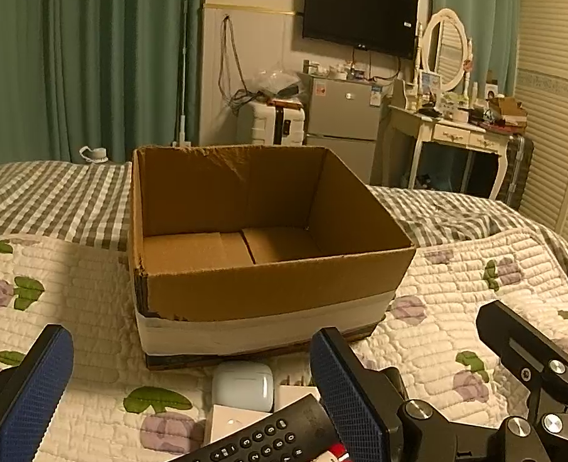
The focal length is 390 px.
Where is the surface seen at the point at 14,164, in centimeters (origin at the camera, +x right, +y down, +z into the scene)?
(-45.0, -11.7, 53.2)

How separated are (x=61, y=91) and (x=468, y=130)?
2.35 meters

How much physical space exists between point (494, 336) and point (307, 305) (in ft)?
0.53

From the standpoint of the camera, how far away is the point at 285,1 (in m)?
1.95

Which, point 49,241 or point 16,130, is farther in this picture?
point 16,130

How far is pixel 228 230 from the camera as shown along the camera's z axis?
1.461 feet

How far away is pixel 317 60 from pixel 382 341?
205.3 centimetres

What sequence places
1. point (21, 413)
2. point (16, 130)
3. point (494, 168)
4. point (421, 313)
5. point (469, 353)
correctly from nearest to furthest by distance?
point (21, 413), point (469, 353), point (421, 313), point (16, 130), point (494, 168)

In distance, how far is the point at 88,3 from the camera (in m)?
1.72

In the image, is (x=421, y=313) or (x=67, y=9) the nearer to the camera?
(x=421, y=313)

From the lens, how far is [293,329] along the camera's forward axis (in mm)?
293

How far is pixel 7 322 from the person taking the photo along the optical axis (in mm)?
258

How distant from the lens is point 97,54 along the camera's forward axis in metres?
1.87

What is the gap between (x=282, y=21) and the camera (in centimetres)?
198.6

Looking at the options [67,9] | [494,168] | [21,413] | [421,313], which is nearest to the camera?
[21,413]

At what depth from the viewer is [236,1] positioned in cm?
190.6

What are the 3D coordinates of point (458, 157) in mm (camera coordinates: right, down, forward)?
(1220, -483, 2433)

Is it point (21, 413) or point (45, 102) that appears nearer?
point (21, 413)

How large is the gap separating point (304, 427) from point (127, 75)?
7.221ft

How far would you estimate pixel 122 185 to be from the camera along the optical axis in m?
0.51

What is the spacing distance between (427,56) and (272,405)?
238.4cm

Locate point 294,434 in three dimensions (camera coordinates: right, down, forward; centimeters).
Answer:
(1.3, 13.3, 23.1)

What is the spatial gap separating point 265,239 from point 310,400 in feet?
0.75
